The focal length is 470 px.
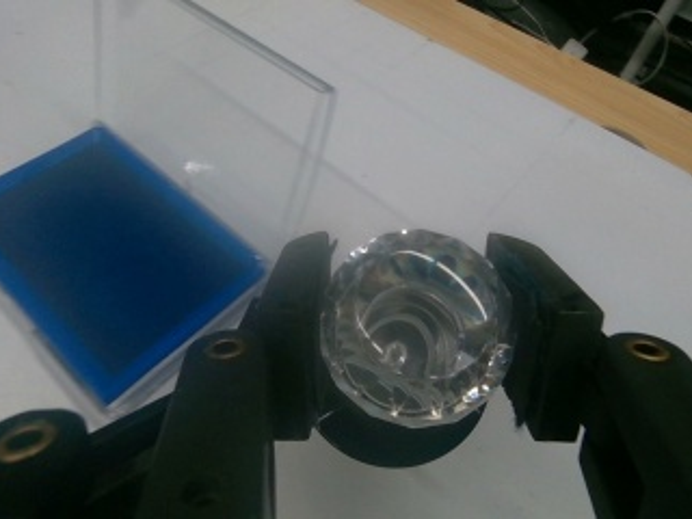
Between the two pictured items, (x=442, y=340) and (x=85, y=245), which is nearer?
(x=442, y=340)

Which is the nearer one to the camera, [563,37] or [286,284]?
[286,284]

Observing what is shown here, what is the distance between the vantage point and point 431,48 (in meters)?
0.341

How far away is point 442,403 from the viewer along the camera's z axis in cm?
7.9

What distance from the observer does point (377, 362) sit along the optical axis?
0.274ft

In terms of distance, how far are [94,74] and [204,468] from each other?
32.4 centimetres

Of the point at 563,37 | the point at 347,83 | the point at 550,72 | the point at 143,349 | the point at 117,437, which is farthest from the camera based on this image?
the point at 563,37

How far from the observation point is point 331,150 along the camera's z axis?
0.277 meters

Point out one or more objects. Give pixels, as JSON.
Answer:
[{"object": "clear faceted stamp", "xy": [420, 338]}]

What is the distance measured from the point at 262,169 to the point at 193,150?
0.042 metres

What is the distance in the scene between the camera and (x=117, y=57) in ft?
1.038

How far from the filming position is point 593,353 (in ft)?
0.243

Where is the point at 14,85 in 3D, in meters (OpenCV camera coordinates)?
(-0.202, -0.106, 0.295)

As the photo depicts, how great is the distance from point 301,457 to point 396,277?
12.1 centimetres

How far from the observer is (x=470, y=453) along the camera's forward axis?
184 mm

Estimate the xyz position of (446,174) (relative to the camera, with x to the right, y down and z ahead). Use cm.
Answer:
(5.9, -4.9, 27.0)

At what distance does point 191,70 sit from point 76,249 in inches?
6.15

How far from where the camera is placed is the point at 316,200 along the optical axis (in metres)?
0.255
